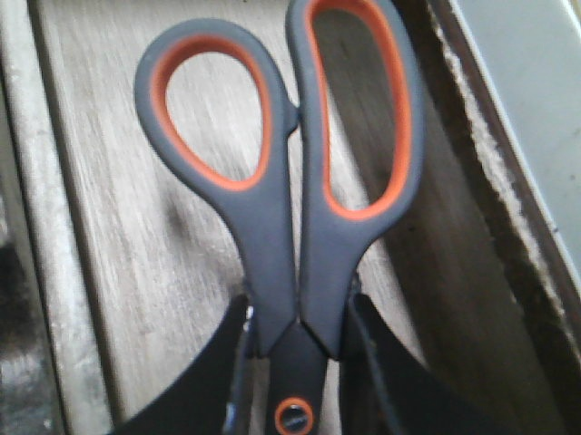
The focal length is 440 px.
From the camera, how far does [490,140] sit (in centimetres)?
12.4

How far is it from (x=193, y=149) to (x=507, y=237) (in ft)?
0.39

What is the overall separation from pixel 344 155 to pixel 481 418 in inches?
6.01

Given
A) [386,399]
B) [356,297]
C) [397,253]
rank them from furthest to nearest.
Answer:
[397,253] > [356,297] > [386,399]

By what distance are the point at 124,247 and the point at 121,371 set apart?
1.61 inches

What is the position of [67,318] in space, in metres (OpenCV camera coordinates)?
(-0.056, 0.027, 0.111)

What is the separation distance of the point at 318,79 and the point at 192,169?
0.04m

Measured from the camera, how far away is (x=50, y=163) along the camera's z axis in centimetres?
12.2

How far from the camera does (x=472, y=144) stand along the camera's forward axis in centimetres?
12.7

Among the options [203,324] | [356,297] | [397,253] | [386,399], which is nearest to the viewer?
[386,399]

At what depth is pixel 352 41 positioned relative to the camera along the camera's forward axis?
0.727 feet

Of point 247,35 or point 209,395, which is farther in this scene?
point 247,35

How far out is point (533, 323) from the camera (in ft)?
0.39

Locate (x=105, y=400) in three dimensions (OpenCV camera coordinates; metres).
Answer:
(-0.046, 0.047, 0.110)

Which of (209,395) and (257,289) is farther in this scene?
(257,289)

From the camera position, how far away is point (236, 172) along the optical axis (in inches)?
7.18

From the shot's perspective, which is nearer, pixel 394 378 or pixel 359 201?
pixel 394 378

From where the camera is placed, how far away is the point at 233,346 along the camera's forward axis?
0.09m

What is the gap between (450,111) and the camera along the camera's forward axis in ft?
0.43

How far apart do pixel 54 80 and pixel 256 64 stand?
0.09 meters

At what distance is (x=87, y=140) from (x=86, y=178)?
1.5 cm

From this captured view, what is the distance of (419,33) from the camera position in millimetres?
137

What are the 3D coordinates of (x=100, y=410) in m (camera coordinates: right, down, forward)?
(-0.046, 0.048, 0.107)
